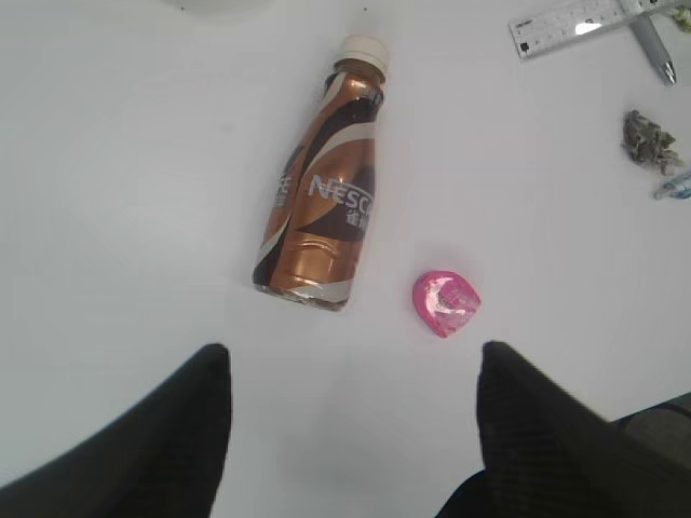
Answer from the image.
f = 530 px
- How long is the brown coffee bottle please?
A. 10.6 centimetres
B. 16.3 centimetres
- B. 16.3 centimetres
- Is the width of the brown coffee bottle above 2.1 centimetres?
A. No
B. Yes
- B. Yes
